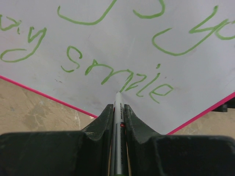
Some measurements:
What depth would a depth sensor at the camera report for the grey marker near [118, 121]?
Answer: 114 millimeters
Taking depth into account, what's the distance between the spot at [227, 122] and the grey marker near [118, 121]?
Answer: 266 millimeters
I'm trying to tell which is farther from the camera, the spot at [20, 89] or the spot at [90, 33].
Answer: the spot at [20, 89]
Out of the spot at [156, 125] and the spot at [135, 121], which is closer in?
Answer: the spot at [135, 121]
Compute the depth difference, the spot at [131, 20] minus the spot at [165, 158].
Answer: 106 millimeters
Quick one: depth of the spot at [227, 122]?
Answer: 275 millimeters
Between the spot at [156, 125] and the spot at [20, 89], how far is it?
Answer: 245 millimeters
